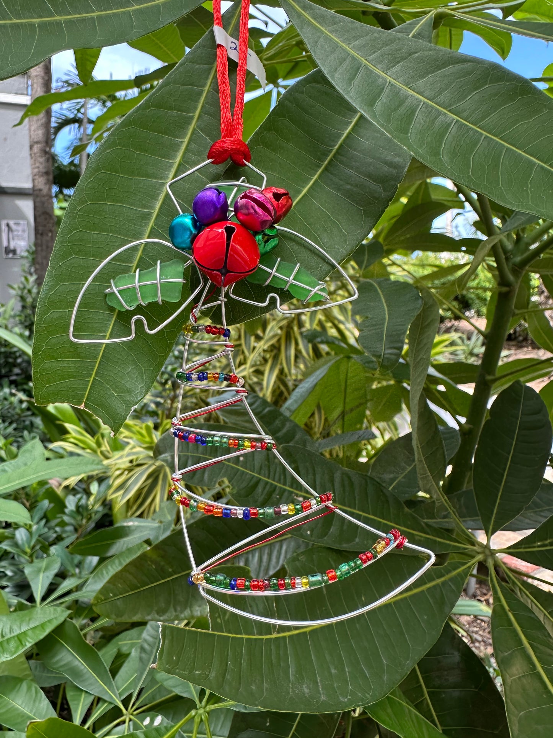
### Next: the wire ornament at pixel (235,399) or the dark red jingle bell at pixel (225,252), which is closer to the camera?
the dark red jingle bell

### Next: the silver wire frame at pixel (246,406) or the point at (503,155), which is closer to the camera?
the point at (503,155)

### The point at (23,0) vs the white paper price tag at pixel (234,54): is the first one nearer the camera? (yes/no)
yes

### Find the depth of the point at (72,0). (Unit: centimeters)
21.5 cm

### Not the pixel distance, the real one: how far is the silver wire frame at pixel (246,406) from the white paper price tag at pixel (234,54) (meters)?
0.130 m

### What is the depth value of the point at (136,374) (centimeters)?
24.5 cm

